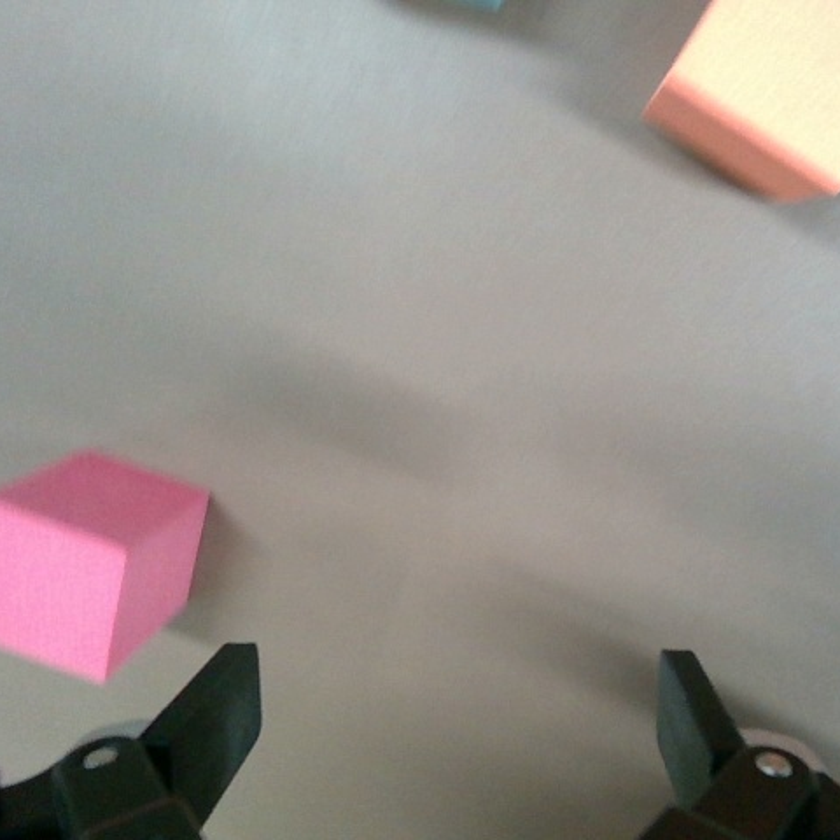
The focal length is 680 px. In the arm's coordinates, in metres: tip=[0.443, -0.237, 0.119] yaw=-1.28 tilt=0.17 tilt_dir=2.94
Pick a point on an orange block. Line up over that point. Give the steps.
Orange block: at (783, 91)
Going straight down, the gripper lands at: (502, 502)
Gap right in the image ≈ 0.086 m
Gap up in the image ≈ 0.143 m
Image right, in the arm's axes = (cos(yaw), sin(yaw)) = (cos(-1.28), sin(-1.28)) = (0.287, -0.958)
Image up, in the arm's axes = (-sin(yaw), cos(yaw)) = (0.958, 0.287)
Move = gap right * image right + gap up * image up = 0.086 * (0.287, -0.958) + 0.143 * (0.958, 0.287) = (0.162, -0.041) m
New position = tip + move = (0.443, -0.237) + (0.162, -0.041) = (0.605, -0.278) m
Length of the move = sqrt(0.162^2 + (-0.041)^2) = 0.167 m
Already lined up (within 0.02 m)? 0.167 >= 0.02, so no
